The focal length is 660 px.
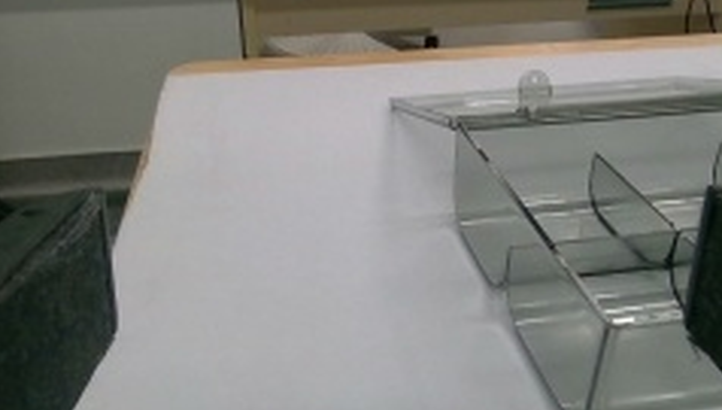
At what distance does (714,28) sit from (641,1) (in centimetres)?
20.0

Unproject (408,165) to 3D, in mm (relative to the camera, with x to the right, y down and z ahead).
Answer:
(23, -20, 328)

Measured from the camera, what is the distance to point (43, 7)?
1286 millimetres

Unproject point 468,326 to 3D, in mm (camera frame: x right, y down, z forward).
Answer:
(36, 41, 229)

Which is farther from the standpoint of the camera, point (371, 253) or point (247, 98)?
point (247, 98)

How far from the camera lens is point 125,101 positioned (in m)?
1.420

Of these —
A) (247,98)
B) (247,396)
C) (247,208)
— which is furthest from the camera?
(247,98)

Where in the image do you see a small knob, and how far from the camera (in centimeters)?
[532,86], 40.1 centimeters

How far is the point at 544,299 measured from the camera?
0.649 feet

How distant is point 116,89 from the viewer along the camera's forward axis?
55.10 inches

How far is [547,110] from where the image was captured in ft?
0.903

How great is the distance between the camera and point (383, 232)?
0.277m

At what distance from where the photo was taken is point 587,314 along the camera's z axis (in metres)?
0.172

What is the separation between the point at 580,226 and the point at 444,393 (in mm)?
110

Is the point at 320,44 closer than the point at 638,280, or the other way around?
the point at 638,280

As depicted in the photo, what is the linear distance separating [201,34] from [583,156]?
1.218 m

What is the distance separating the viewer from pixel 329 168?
1.062 ft

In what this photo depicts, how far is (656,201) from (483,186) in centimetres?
10.3
